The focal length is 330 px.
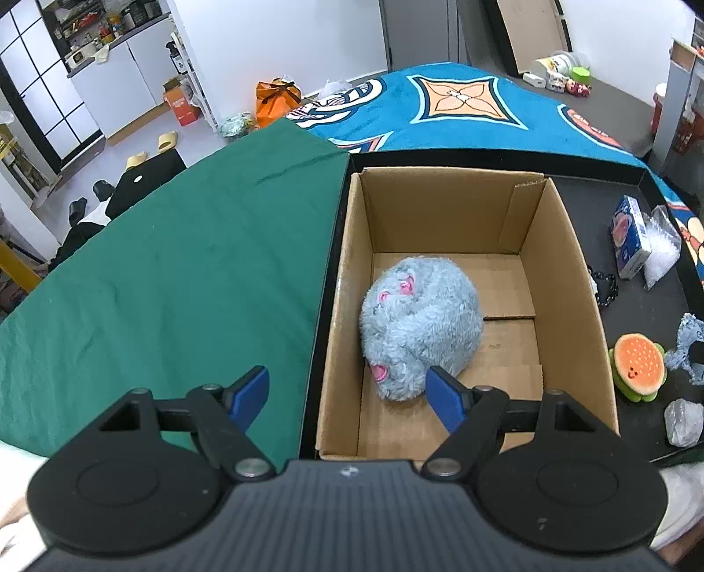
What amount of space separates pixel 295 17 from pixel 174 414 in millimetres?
1607

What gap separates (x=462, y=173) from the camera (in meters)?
0.22

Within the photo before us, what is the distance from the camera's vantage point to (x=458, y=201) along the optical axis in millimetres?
241

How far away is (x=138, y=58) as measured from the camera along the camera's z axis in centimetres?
150.8

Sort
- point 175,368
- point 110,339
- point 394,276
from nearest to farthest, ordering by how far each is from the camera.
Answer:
point 394,276
point 175,368
point 110,339

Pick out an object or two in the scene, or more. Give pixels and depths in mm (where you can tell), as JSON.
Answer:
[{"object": "denim toy", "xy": [687, 339]}, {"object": "gray plush", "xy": [420, 328], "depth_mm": 184}, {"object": "box", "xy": [563, 273], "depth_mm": 185}, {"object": "burger plush", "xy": [638, 365]}, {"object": "green cloth", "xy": [176, 273], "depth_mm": 368}]

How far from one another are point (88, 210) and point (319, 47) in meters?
1.58

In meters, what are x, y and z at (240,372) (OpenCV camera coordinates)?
(-0.099, 0.073, 0.283)

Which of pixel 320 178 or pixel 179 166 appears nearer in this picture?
pixel 320 178

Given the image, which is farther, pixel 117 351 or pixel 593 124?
pixel 593 124

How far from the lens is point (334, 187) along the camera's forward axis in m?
0.39

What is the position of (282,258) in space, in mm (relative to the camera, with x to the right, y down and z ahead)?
(-71, -37, 347)

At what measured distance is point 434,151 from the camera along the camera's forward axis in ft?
1.14

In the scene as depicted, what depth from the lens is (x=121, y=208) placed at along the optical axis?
90.3 cm

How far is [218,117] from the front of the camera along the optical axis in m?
1.32

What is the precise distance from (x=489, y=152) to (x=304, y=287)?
0.26 m

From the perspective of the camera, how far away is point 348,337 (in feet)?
0.62

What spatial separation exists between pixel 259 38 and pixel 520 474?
1.61 meters
